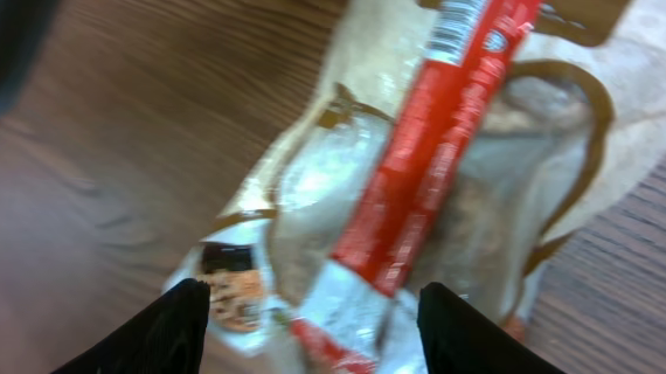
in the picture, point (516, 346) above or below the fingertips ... below
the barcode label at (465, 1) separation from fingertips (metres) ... 0.12
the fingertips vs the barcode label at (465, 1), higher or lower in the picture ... lower
